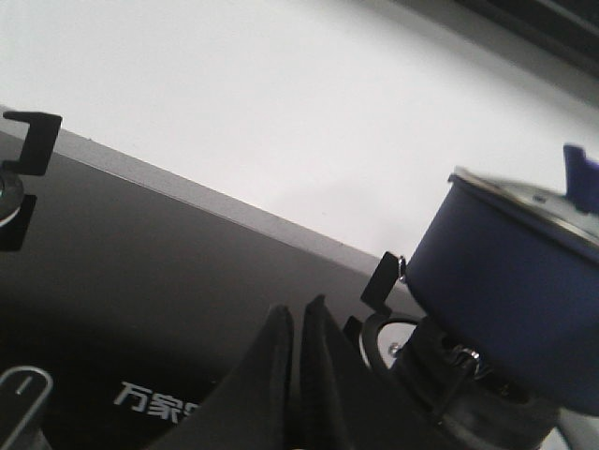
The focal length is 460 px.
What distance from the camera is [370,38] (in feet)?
1.706

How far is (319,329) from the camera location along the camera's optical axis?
0.088 m

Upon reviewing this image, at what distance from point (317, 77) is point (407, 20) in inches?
4.61

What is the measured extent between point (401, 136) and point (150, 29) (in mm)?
307

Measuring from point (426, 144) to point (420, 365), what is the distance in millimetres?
309

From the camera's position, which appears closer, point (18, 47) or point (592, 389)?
point (592, 389)

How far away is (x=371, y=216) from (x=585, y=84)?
299mm

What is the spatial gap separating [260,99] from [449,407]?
368 mm

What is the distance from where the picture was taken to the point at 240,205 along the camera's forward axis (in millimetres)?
544

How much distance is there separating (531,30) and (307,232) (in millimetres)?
323

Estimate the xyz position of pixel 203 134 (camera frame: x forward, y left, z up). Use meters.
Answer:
(0.536, 0.112, 0.083)

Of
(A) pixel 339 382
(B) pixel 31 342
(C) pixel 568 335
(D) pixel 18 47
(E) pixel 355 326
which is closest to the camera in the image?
(A) pixel 339 382

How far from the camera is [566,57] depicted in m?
0.511

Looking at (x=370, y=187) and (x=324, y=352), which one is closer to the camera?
(x=324, y=352)

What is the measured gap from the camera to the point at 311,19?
1.667 feet

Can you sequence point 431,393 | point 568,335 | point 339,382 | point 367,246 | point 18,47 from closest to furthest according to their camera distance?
point 339,382 → point 568,335 → point 431,393 → point 18,47 → point 367,246

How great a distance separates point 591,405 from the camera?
0.260 metres

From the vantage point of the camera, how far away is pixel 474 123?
560 millimetres

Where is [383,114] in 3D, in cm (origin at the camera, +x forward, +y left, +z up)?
(54.6, -9.8, 10.8)

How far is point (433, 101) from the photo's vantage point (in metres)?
0.547

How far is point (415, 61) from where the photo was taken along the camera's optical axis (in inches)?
20.96

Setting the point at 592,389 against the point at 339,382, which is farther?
the point at 592,389

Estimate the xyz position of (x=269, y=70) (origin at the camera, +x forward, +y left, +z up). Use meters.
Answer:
(0.520, 0.035, 0.152)
